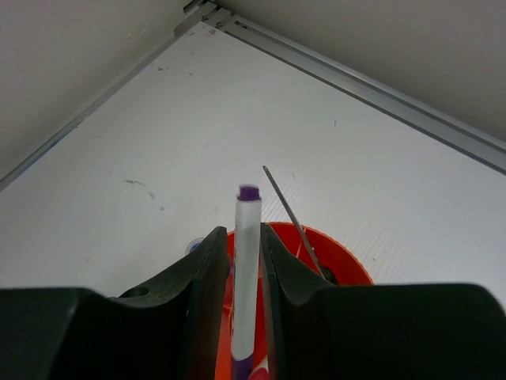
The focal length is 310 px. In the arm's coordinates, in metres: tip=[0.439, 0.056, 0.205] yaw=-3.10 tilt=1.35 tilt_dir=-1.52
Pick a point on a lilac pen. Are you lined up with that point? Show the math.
Lilac pen: pixel (247, 289)
Where the gripper would land if lowered straight down: (244, 234)
Offset right in the picture: about 0.000 m
Offset up in the picture: about -0.024 m
Picture right, in the arm's axes = (cos(yaw), sin(yaw)) = (cos(-3.10), sin(-3.10)) = (-0.999, -0.042)
Picture up, in the arm's axes = (-sin(yaw), cos(yaw)) = (0.042, -0.999)
Move = offset right * picture right + offset up * picture up = 0.000 * (-0.999, -0.042) + (-0.024) * (0.042, -0.999) = (-0.001, 0.024) m
Goal = tip + move = (0.439, 0.056) + (-0.001, 0.024) = (0.438, 0.080) m
Distance to move = sqrt((-0.001)^2 + 0.024^2) = 0.024 m
Lined up (within 0.02 m)? 0.024 >= 0.02, so no
